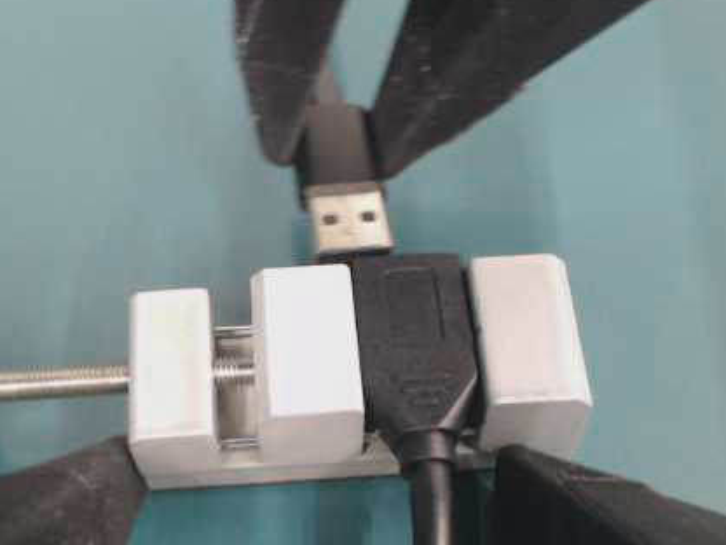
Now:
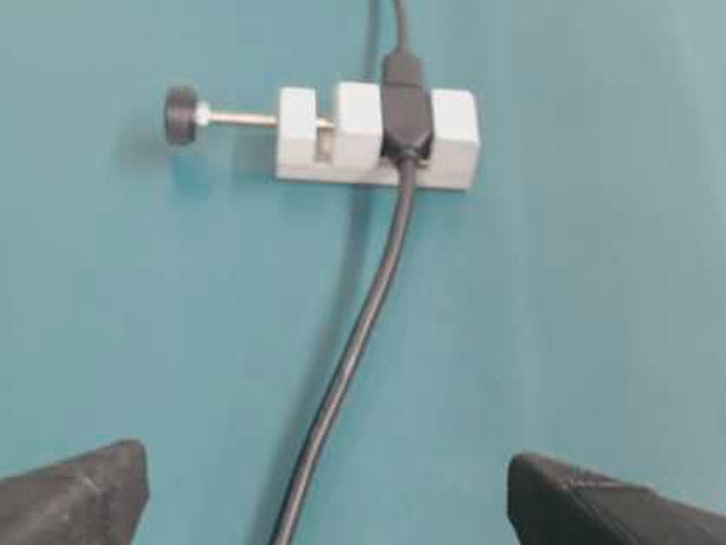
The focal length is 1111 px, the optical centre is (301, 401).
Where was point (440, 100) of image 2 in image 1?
[492, 291]
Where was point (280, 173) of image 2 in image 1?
[153, 483]
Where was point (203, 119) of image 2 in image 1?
out of view
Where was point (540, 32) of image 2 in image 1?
[674, 29]
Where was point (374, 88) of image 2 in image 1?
[340, 277]
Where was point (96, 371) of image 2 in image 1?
out of view
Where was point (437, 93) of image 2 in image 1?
[483, 272]
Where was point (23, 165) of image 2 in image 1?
out of view
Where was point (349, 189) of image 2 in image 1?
[310, 492]
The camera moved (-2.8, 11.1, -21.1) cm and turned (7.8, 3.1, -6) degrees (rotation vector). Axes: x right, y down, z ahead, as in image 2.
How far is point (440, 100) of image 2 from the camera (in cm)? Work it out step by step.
Same point in image 1: (492, 291)
Lens distortion: small
With the camera's turn undone = (492, 291) rotated by (-7.8, -3.1, 6) degrees = (433, 460)
Shift in y = 460 - 100 = 360 px
Pixels from centre = 460 - 401 = 59 px
Depth = (focal length × move down - pixels from centre × move ahead) / shift = (1111 × 11.1 - 59 × (-21.1)) / 360 = (12332.1 - (-1244.9)) / 360 = 13577 / 360 = 37.7 cm
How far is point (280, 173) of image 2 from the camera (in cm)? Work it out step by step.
Same point in image 1: (153, 483)
Lens distortion: small
With the camera's turn undone = (153, 483) rotated by (-7.8, -3.1, 6) degrees = (72, 619)
Shift in y = 619 - 173 = 446 px
Pixels from centre = 619 - 401 = 218 px
Depth = (focal length × move down - pixels from centre × move ahead) / shift = (1111 × 11.1 - 218 × (-21.1)) / 446 = (12332.1 - (-4599.8)) / 446 = 16931.9 / 446 = 38.0 cm
